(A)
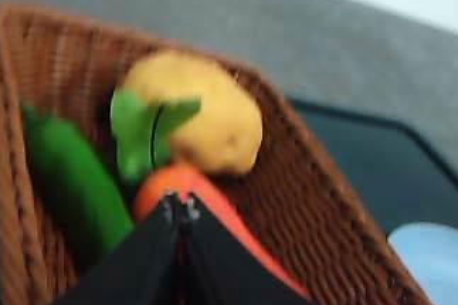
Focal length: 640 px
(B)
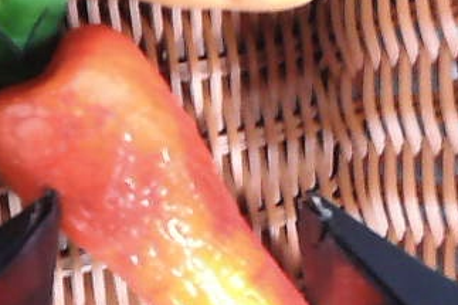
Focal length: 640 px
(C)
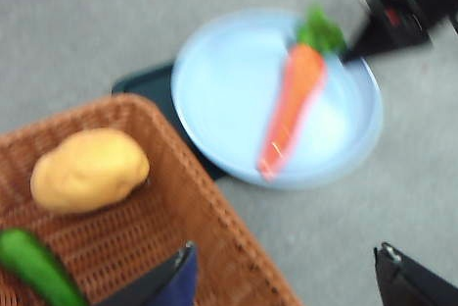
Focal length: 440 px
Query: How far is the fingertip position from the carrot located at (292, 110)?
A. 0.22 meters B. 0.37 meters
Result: B.
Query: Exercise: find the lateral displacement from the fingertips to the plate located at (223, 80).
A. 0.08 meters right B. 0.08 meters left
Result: B.
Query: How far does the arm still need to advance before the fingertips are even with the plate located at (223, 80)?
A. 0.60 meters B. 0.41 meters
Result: B.
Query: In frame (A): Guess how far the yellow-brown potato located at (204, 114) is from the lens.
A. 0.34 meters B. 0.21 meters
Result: A.
